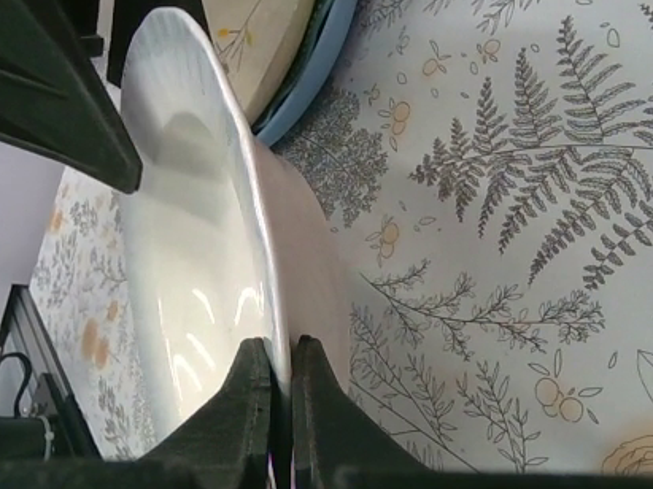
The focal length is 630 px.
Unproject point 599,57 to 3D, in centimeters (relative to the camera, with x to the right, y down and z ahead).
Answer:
(9.7, -6.6, 23.0)

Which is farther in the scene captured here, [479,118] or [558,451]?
[479,118]

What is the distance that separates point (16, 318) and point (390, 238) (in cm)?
68.3

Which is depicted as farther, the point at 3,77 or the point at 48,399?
the point at 48,399

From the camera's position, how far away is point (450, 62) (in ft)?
0.94

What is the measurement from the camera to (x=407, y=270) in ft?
0.92

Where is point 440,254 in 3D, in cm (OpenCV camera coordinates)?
(4.8, 0.5, 26.7)

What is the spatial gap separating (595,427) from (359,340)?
11.6 cm

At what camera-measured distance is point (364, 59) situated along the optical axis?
1.103 ft

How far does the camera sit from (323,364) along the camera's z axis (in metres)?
0.12

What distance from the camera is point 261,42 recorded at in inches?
13.50

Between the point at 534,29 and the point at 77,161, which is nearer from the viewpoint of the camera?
the point at 77,161

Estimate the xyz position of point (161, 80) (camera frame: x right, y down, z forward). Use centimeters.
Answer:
(-5.2, -5.2, 19.6)

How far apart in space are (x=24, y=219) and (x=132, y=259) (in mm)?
612

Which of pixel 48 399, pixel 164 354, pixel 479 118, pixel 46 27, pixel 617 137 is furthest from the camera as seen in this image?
pixel 48 399

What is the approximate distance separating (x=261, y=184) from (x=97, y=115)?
0.327 feet

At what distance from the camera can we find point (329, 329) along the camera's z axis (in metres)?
0.15

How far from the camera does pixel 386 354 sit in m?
0.28

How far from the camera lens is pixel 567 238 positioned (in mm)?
224

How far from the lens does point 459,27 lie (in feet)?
0.94

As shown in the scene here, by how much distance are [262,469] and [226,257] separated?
0.487ft

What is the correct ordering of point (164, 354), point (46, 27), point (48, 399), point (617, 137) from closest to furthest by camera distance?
point (46, 27), point (617, 137), point (164, 354), point (48, 399)

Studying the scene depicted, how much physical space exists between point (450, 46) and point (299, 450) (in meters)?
0.25
